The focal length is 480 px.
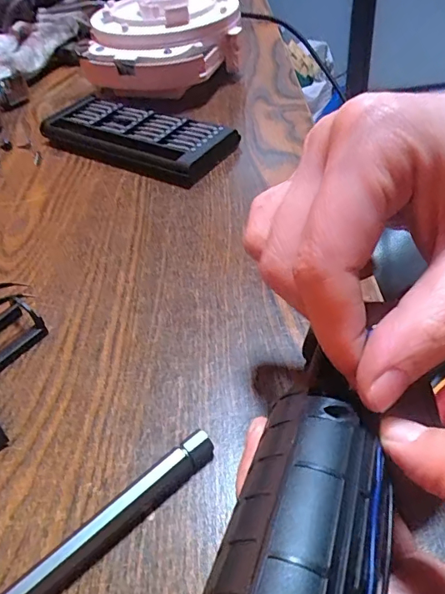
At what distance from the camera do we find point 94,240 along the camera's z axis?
0.299 meters

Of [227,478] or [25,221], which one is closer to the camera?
[227,478]

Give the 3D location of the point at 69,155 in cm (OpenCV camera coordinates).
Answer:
(-12.1, -11.2, 37.7)

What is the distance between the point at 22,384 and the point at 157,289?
8.3 centimetres

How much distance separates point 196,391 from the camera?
21.5 cm

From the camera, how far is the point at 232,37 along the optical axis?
0.425 meters

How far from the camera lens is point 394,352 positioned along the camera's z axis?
121 mm

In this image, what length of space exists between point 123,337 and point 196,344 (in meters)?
0.038

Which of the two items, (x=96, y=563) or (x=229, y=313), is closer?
(x=96, y=563)

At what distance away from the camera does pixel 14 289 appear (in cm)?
26.5

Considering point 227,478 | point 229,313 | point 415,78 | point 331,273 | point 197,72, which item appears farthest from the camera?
point 415,78

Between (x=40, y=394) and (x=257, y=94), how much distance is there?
331 mm

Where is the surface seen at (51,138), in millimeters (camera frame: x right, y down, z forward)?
(-141, -131, 393)

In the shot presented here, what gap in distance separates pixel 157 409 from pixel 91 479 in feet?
0.128

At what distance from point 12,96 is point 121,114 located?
126 mm

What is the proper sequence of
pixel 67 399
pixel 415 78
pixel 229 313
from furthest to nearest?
1. pixel 415 78
2. pixel 229 313
3. pixel 67 399

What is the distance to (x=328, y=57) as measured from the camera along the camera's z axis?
1.579 metres

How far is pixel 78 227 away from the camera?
30.8cm

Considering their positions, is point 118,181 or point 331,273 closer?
point 331,273

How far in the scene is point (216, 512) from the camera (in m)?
0.176

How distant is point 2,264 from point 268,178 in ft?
0.609

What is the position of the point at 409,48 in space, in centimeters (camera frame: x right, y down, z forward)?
(71.2, -94.3, 181.0)

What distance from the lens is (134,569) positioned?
0.542 ft
